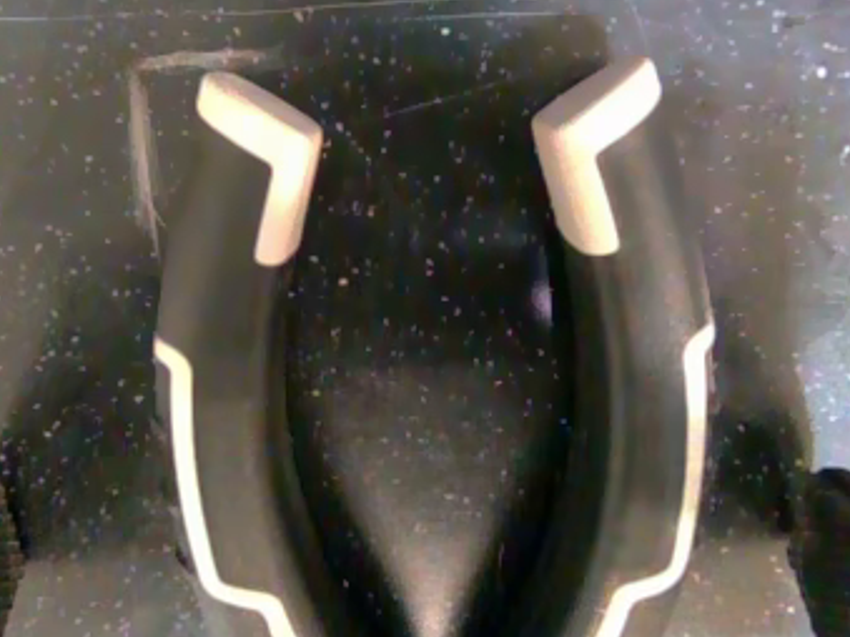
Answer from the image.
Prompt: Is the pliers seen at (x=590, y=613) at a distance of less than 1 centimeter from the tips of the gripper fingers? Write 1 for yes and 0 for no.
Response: 0

